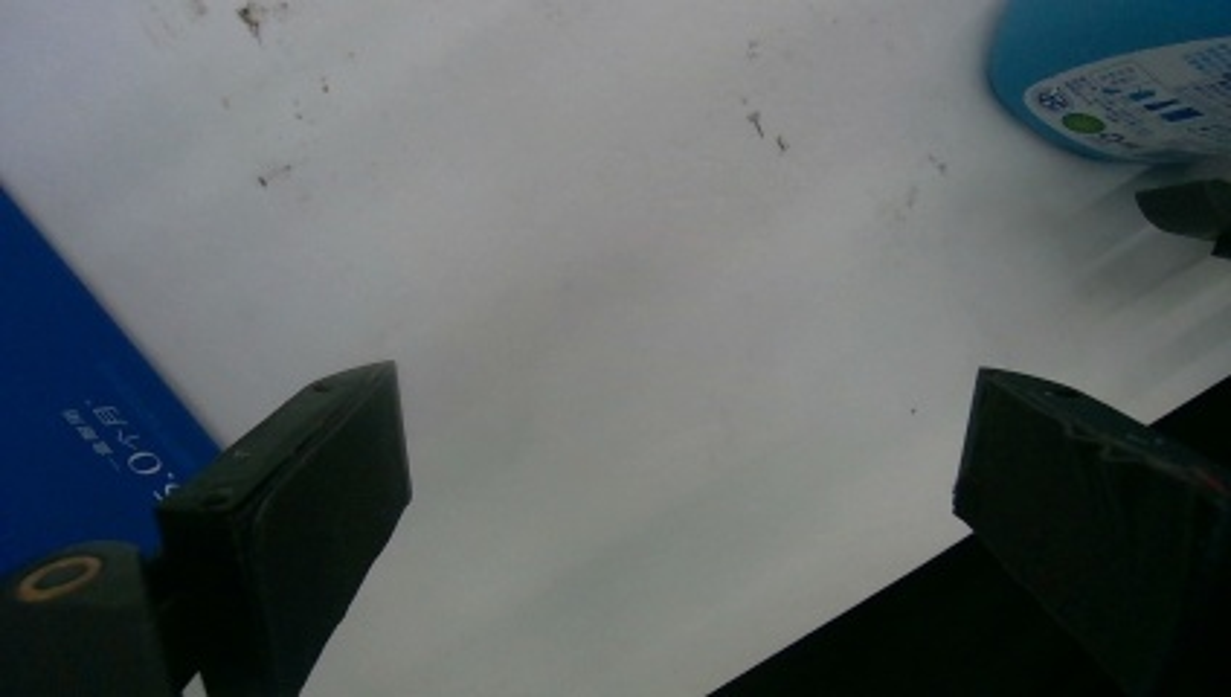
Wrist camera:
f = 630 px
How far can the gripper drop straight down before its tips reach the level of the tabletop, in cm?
About 8.4 cm
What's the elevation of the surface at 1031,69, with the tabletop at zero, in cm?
About 2.0 cm
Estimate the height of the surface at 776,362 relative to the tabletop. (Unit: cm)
About 0.0 cm
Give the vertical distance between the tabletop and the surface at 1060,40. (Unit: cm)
About 3.2 cm
